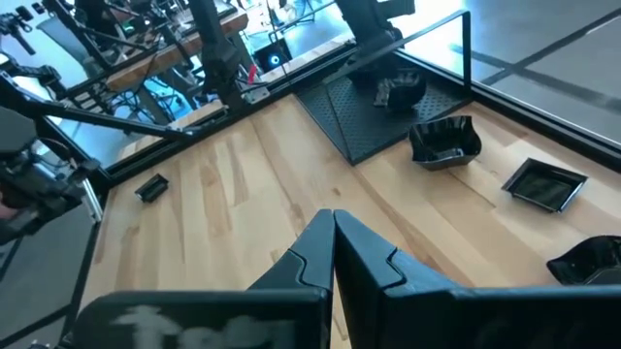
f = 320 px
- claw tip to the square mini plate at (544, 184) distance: 37 centimetres.
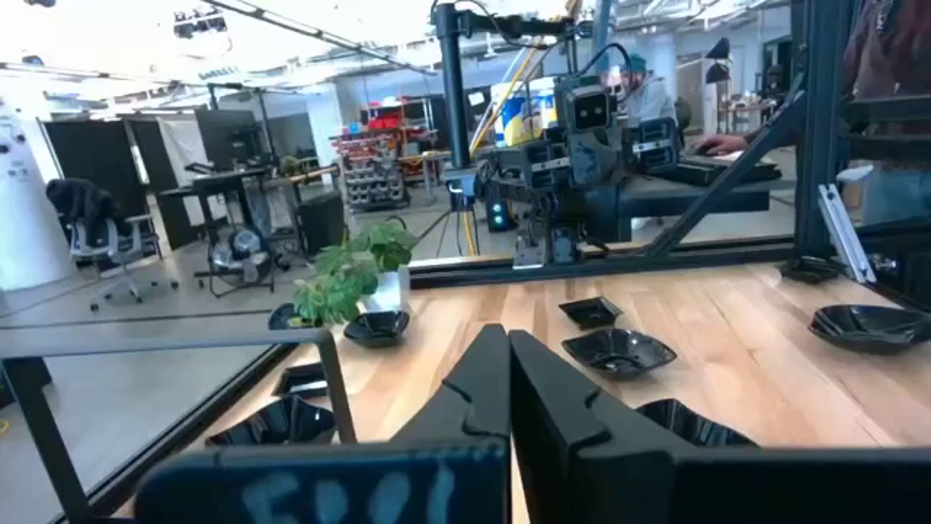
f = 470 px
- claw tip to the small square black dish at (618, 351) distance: 35 centimetres.
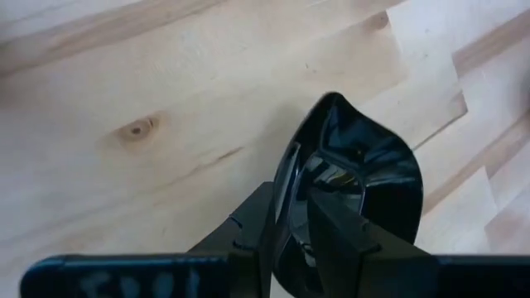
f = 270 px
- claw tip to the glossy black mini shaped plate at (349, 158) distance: 3 centimetres.
